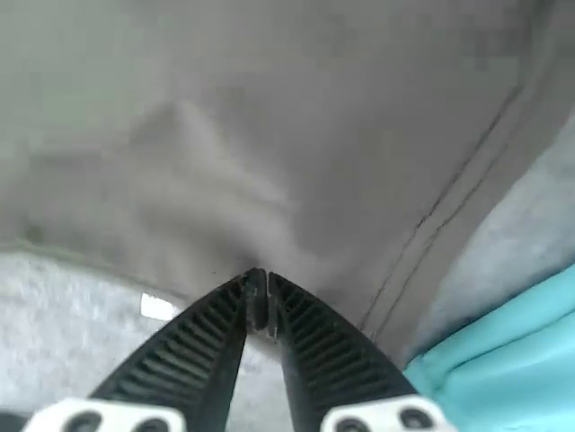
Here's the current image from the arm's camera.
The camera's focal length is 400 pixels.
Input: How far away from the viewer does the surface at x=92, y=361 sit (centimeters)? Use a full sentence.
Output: The estimated depth of the surface at x=92, y=361 from the camera is 22.2cm.
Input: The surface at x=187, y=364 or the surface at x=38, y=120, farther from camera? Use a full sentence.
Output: Checking the surface at x=187, y=364 against the surface at x=38, y=120, the farther from the camera turns out to be the surface at x=38, y=120.
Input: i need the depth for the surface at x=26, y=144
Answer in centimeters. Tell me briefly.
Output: Measured from the camera, the surface at x=26, y=144 is 14.3cm away.
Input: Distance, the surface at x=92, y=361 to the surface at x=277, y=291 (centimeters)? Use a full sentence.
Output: The actual distance between the surface at x=92, y=361 and the surface at x=277, y=291 is close to 15.5cm.
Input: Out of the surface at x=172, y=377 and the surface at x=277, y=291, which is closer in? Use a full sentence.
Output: Comparing the surface at x=172, y=377 and the surface at x=277, y=291, the smaller distance from the camera belongs to the surface at x=172, y=377.
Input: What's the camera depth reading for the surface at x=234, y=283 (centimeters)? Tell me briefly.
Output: The scene depth at the surface at x=234, y=283 is 12.4cm.
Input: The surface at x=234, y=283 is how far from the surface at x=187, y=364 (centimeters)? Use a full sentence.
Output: The vector from the surface at x=187, y=364 to the surface at x=234, y=283 has a length of 3.8cm.
